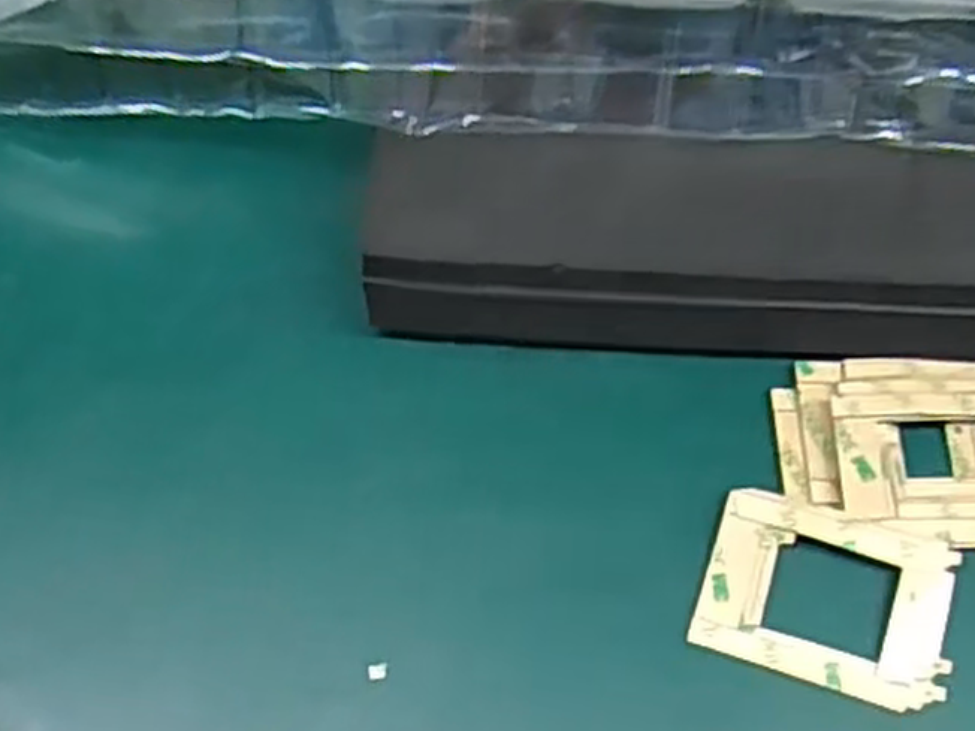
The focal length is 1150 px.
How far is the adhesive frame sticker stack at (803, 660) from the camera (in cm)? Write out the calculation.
Edges: (698, 594), (950, 667)
Physical size: about 6.3 cm
Size in the image = sqrt((950 - 698)^2 + (667 - 594)^2) = 262 px
Depth = focal length * physical size / size in the image = 1150 * 6.3 / 262 = 27.7 cm
